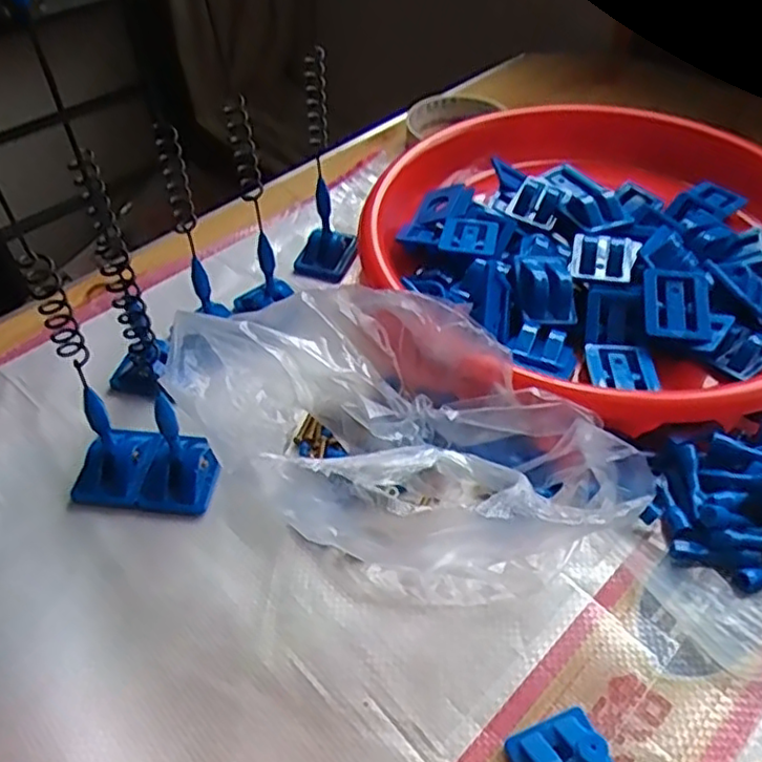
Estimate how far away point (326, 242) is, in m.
0.401
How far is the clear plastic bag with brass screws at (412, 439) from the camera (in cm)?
32.8
